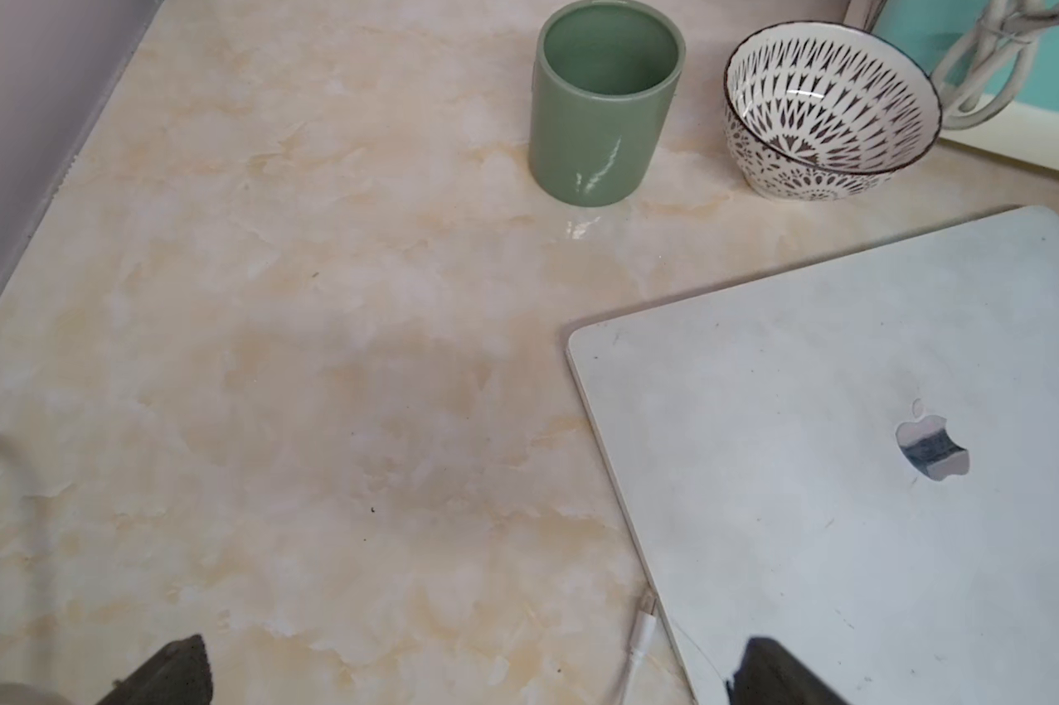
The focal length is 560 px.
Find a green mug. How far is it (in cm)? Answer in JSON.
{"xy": [608, 58], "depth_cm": 33.7}
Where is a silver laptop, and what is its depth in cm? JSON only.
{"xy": [929, 465], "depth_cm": 26.5}
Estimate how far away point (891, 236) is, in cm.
33.1
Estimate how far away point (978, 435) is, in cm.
27.0
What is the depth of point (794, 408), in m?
0.28
